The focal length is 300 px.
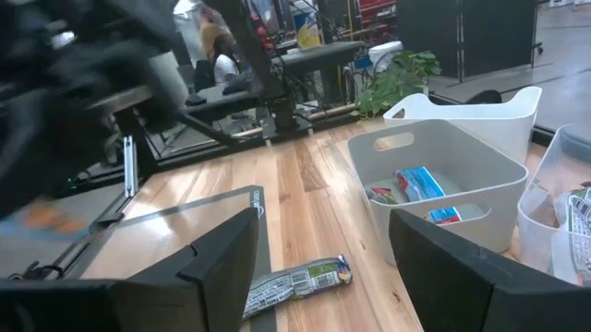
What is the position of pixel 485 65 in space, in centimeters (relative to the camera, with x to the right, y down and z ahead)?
(225.4, -121.5, 356.5)

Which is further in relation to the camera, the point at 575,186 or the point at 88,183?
the point at 88,183

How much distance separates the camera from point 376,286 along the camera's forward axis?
0.939 ft

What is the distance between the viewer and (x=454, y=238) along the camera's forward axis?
0.08 m

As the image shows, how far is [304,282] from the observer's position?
29.4cm

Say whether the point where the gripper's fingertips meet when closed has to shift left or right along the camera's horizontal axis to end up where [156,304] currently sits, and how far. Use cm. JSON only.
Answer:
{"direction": "left", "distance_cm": 3.1}

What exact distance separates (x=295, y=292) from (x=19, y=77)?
0.27 m

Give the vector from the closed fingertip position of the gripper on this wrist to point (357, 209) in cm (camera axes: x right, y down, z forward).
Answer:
(7.2, 3.9, 30.0)

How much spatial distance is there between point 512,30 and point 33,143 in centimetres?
444.0

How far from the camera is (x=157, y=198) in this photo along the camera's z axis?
611 mm

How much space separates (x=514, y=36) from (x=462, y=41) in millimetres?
586

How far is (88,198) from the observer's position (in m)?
0.70

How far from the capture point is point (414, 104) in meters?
0.55

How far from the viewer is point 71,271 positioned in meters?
0.44

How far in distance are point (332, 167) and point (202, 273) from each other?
496 mm

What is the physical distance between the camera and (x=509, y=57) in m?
3.53

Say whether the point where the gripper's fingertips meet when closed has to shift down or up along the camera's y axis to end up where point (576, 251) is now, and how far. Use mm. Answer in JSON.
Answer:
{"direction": "down", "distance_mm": 36}

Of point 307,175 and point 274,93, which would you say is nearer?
point 307,175

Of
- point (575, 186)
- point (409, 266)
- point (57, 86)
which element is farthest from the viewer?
point (575, 186)

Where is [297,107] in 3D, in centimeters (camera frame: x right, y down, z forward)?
(0.2, -15.5, 77.9)

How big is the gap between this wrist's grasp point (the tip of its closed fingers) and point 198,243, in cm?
4.9

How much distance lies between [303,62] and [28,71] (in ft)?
3.89

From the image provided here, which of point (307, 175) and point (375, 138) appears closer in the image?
point (375, 138)

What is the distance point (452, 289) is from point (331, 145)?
0.59 metres

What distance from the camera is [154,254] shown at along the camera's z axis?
426 millimetres

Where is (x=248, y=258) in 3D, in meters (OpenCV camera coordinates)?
(-0.015, 0.028, 0.091)

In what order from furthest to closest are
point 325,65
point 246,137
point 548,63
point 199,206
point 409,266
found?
point 548,63
point 325,65
point 246,137
point 199,206
point 409,266
